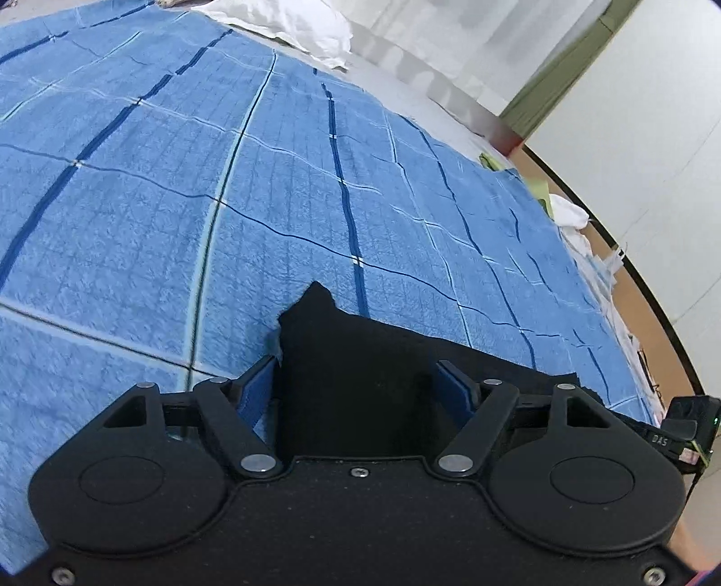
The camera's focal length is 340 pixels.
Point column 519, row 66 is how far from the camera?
130.8 cm
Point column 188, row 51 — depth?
32.7 cm
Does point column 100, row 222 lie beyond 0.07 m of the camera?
yes
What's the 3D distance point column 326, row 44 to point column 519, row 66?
113.5 cm
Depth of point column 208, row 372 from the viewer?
13.0 cm
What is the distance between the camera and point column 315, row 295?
18.4 cm
